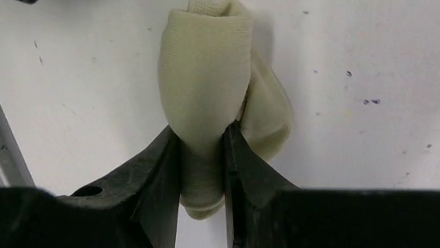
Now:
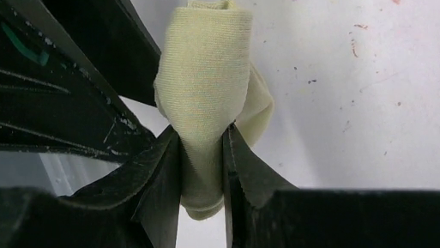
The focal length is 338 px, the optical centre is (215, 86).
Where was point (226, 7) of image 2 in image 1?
moved
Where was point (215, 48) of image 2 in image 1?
moved
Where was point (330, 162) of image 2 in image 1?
hidden
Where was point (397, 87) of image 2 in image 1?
out of view
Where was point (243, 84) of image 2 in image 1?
moved
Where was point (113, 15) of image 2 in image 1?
moved
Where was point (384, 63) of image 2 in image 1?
out of view
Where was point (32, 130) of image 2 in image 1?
out of view
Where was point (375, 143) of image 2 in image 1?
hidden
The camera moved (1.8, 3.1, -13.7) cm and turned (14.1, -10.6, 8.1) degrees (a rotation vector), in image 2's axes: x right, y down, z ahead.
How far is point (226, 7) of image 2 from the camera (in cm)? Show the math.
In image 1: it moved, so can't triangulate
Depth ≈ 12.6 cm
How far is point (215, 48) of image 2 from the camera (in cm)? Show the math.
In image 1: it moved, so can't triangulate
Depth ≈ 11.1 cm
